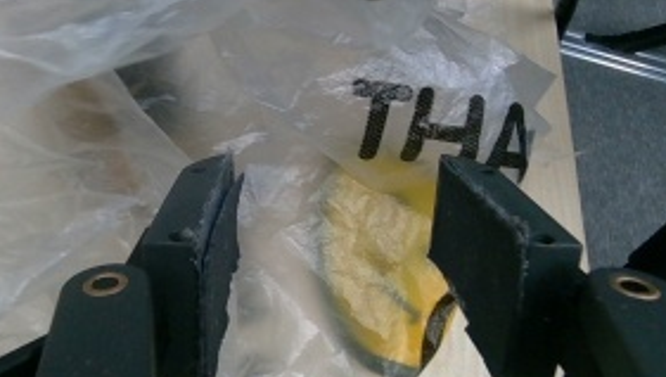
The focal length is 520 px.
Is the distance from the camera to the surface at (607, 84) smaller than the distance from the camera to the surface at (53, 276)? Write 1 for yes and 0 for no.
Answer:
0
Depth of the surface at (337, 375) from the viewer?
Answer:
20.3 cm
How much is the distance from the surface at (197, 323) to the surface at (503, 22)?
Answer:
30.6 cm
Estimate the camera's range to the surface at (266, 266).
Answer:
21.7 cm
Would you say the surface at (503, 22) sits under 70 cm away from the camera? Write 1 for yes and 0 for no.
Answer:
1
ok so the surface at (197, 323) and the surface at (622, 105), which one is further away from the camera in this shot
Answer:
The surface at (622, 105)
